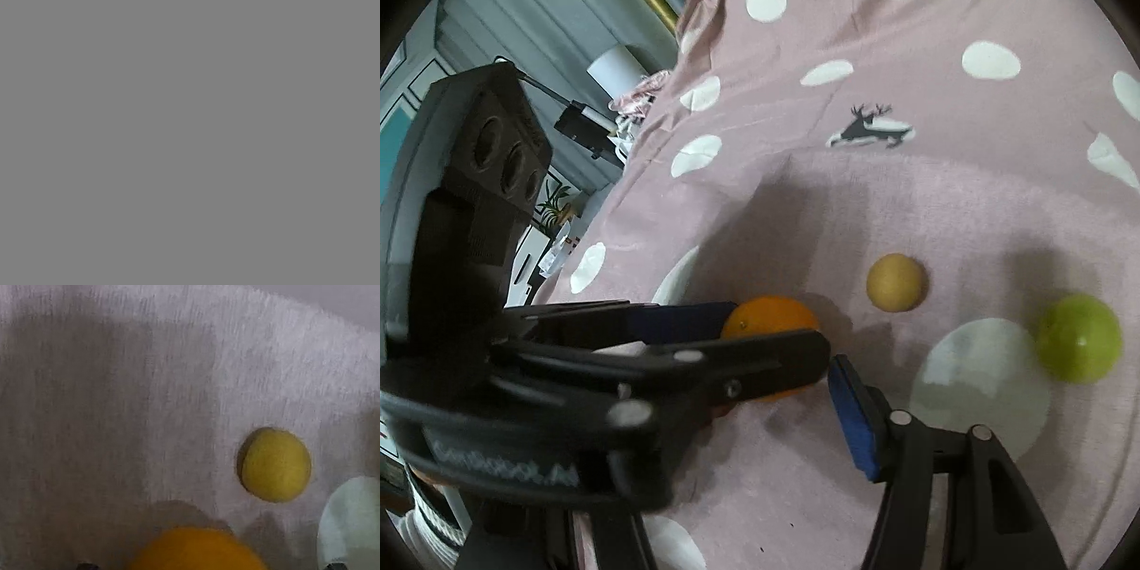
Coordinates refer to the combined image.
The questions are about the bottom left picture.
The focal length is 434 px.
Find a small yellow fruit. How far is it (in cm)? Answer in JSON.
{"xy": [275, 464], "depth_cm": 15.4}
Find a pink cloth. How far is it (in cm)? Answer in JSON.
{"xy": [148, 366], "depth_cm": 15.0}
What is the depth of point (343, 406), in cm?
18.9
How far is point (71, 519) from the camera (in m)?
0.119
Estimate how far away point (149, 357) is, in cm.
15.0
